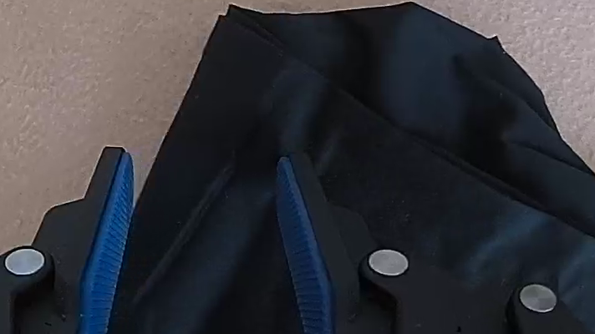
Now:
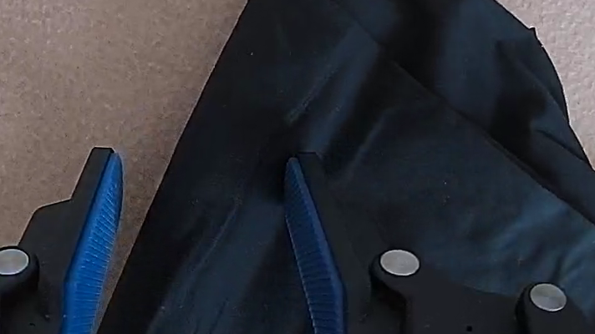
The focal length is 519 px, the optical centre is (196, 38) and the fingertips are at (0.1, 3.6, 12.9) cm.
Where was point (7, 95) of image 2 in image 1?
[24, 151]
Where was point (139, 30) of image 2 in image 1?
[125, 90]
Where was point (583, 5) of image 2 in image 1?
[575, 6]
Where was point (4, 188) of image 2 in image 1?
[22, 228]
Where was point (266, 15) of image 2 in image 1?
[219, 64]
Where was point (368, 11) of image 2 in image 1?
[312, 46]
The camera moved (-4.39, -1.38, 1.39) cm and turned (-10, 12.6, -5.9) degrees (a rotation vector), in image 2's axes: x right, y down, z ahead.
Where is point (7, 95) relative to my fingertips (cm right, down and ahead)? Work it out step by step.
Match in image 1: (24, 151)
Lens distortion: small
Without the rotation = (24, 151) rotated by (10, -12.6, 5.9) degrees = (-117, 40)
Shift in x = -117 - 7 = -124 px
Pixels from centre = -117 - 196 = -313 px
Depth = (focal length * move right - pixels from centre * move ahead) / shift = (519 * (-4.39) - (-313) * 1.39) / (-124) = (-2278.41 - (-435.07)) / (-124) = -1843.34 / (-124) = 14.9 cm
Right of the camera: about -5.7 cm
Down from the camera: about 1.7 cm
Offset = (right, down, depth) - fingertips = (-5.7, 1.7, 14.9) - (0.1, 3.6, 12.9) = (-5.8, -1.9, 2.0) cm
If I closed now, would that point be between the fingertips? no
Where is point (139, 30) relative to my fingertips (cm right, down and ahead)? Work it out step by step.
Match in image 1: (125, 90)
Lens distortion: small
Without the rotation = (125, 90) rotated by (10, -12.6, 5.9) degrees = (3, -15)
Shift in x = 3 - 139 = -136 px
Pixels from centre = 3 - 196 = -193 px
Depth = (focal length * move right - pixels from centre * move ahead) / shift = (519 * (-4.39) - (-193) * 1.39) / (-136) = (-2278.41 - (-268.27)) / (-136) = -2010.14 / (-136) = 14.8 cm
Right of the camera = (x - centre x) * depth / focal length = (139 - 196) * 14.8 / 519 = -1.6 cm
Down from the camera = (y - centre y) * depth / focal length = (30 - 38) * 14.8 / 519 = -0.2 cm
Offset = (right, down, depth) - fingertips = (-1.6, -0.2, 14.8) - (0.1, 3.6, 12.9) = (-1.7, -3.8, 1.9) cm
If I closed now, would that point be between the fingertips? no
